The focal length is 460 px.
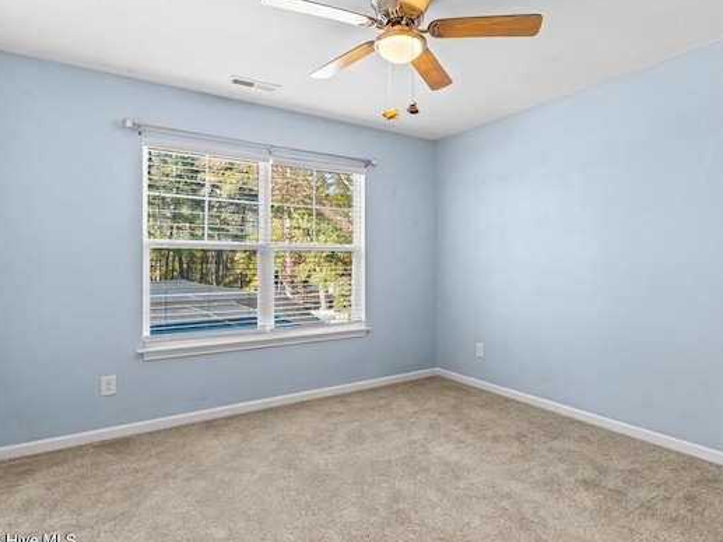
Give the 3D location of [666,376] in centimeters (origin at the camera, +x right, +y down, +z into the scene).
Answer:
(197, 68, 283)

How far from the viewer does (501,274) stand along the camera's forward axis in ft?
13.4

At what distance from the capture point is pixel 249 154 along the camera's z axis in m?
3.79

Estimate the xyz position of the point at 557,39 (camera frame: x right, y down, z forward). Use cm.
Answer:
(114, -135, 259)

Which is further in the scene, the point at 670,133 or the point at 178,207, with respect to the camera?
the point at 178,207

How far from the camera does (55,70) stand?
10.2 ft

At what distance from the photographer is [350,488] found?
2.45 meters

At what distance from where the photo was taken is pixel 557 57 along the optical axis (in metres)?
2.82

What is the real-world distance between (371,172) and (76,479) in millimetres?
3209

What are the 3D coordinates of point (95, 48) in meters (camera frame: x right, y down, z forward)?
(-1.59, -1.34, 2.89)

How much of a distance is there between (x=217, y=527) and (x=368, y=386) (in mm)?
2359

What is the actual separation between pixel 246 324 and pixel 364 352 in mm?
1147

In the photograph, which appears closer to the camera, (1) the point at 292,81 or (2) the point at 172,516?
(2) the point at 172,516

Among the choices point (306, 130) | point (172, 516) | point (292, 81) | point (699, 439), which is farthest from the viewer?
point (306, 130)

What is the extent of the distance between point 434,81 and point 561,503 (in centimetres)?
231

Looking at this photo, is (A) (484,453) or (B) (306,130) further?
(B) (306,130)

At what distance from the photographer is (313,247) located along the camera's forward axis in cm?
417

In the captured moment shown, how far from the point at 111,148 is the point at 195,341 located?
58.4 inches

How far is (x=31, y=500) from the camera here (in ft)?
7.99

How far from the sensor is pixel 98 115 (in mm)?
3233

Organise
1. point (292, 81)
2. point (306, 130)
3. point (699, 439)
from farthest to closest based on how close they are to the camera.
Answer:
point (306, 130) > point (292, 81) > point (699, 439)

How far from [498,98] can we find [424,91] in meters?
0.62

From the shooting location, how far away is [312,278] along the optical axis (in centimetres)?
422
